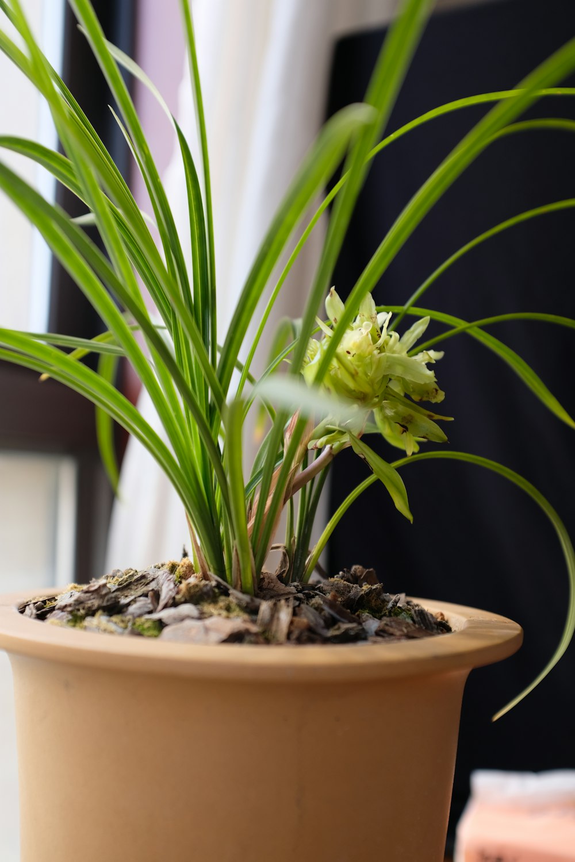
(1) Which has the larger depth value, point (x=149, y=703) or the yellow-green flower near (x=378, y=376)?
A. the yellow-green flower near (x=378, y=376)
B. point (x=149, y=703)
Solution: A.
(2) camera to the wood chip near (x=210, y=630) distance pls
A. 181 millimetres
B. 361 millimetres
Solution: B.
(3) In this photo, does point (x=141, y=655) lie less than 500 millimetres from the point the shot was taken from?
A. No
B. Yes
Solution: B.
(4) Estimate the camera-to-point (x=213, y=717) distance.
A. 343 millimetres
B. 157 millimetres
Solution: A.
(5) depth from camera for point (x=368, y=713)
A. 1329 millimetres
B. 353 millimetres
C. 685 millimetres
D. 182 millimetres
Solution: B.
